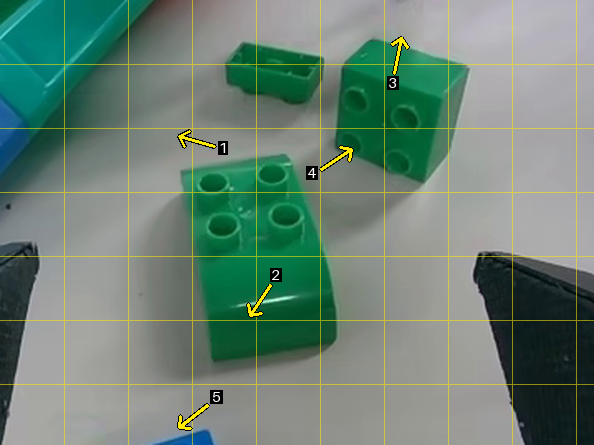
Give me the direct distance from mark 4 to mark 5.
about 0.108m
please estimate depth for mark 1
about 0.229m
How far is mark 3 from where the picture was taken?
about 0.269m
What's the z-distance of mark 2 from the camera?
about 0.158m
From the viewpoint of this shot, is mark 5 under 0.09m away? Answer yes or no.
no
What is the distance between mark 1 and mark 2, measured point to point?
about 0.093m
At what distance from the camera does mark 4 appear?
about 0.218m
